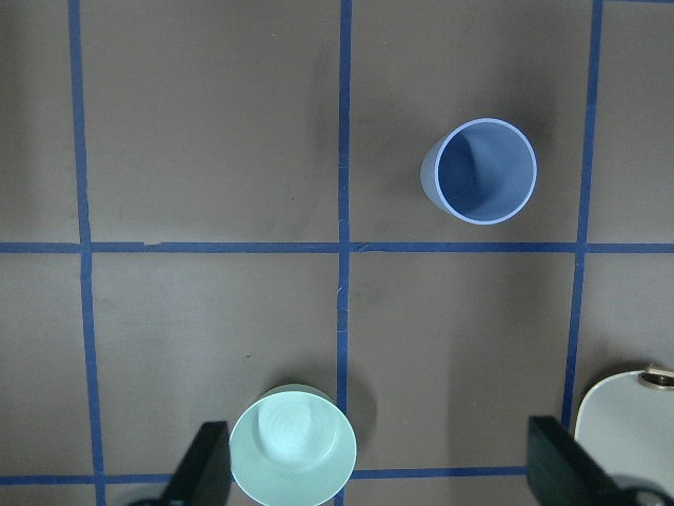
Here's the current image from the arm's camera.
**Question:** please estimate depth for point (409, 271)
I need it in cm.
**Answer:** It's 48.3 cm away.

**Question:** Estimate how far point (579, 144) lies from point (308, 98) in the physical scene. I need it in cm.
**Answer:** I get 26.5 cm.

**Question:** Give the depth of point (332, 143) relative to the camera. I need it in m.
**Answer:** Approximately 0.461 m.

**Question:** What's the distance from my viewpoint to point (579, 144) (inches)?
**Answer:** Approximately 18.7 in.

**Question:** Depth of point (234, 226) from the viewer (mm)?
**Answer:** Its depth is about 467 mm.

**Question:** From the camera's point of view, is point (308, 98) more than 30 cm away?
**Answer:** yes

